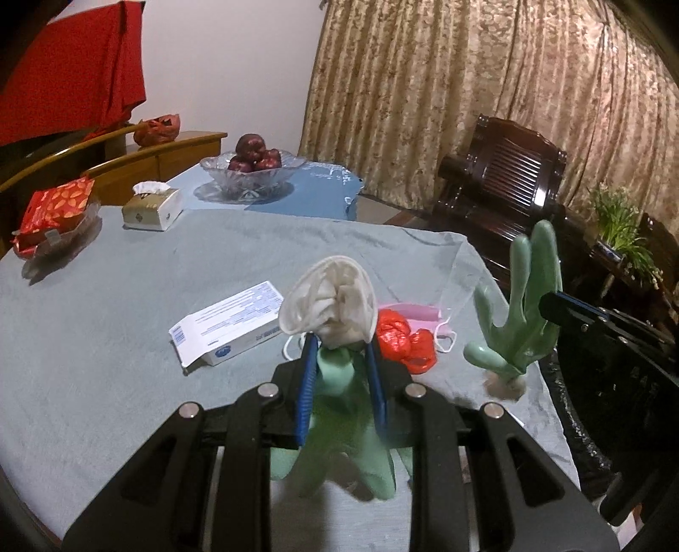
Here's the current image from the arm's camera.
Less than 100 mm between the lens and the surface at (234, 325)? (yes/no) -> No
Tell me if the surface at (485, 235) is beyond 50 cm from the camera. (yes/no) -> Yes
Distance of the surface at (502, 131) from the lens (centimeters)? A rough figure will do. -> Depth: 133 cm.
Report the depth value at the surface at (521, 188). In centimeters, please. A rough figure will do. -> The depth is 139 cm.
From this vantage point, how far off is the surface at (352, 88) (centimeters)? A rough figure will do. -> It's 184 cm away.
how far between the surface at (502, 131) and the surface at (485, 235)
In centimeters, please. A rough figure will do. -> About 90 cm, straight-line.
